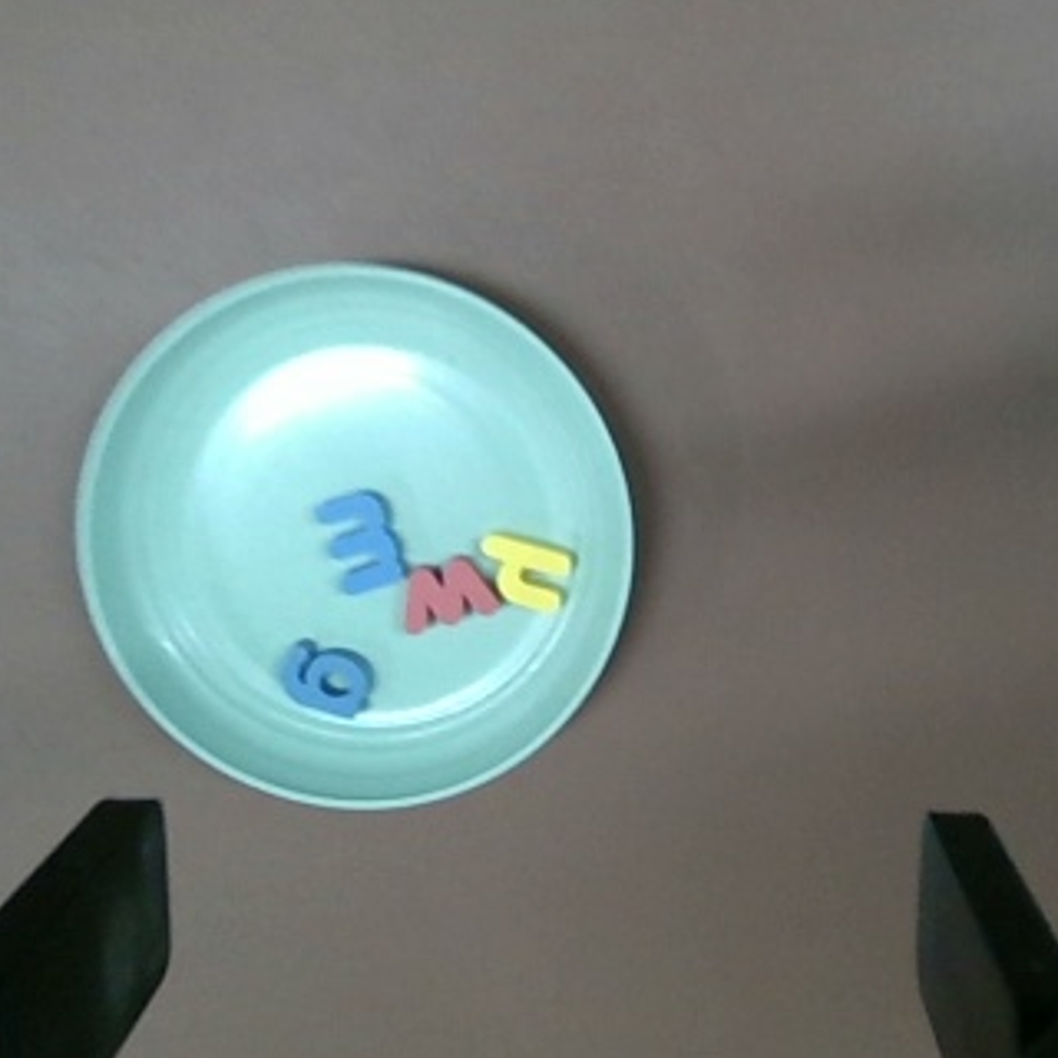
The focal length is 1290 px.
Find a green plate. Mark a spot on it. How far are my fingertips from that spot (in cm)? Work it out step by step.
Where the fingertips would meet: pixel (548, 875), depth: about 16.4 cm
Green plate: pixel (322, 385), depth: about 47.4 cm
Ahead = object depth - fingertip depth = 47.4 - 16.4 = 31.0 cm
Right of the fingertips: about -10.3 cm
Down from the fingertips: about -6.4 cm
Total distance = sqrt(ahead^2 + right^2 + down^2) = sqrt(31.0^2 + (-10.3)^2 + (-6.4)^2) = 33.3 cm
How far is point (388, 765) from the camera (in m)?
0.483
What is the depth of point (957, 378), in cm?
47.6
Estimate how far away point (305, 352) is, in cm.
47.1
